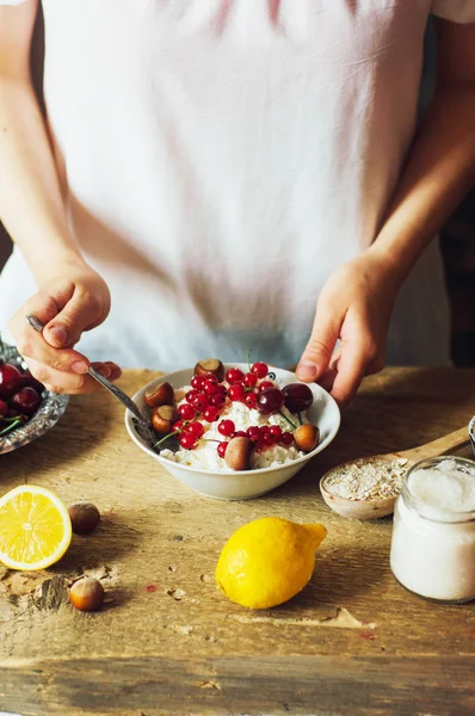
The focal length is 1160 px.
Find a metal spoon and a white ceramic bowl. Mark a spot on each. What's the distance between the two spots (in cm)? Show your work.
Metal spoon: pixel (115, 392), depth: about 92.0 cm
White ceramic bowl: pixel (247, 477), depth: about 87.1 cm
Offset across the image: about 12.2 cm
Depth offset = 92.0 - 87.1 = 4.9 cm
Distance = sqrt(offset across the image^2 + depth offset^2) = sqrt(12.2^2 + 4.9^2) = 13.1 cm
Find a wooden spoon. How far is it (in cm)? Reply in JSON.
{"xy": [392, 457], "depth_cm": 91.9}
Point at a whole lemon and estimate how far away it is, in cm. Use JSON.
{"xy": [267, 561], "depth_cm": 79.9}
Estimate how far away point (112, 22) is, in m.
0.984
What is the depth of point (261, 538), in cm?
80.9
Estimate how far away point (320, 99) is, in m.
1.012
